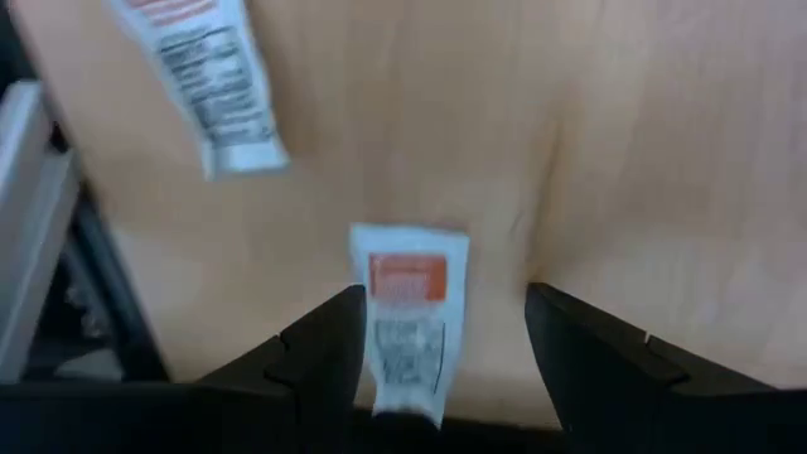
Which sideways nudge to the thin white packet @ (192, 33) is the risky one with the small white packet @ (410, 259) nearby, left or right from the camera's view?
right
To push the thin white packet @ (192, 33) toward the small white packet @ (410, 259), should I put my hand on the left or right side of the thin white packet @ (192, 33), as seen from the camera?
left
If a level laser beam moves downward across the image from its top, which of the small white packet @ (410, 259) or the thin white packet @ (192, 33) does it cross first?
the thin white packet
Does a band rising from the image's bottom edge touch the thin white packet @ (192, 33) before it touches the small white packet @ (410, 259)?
no
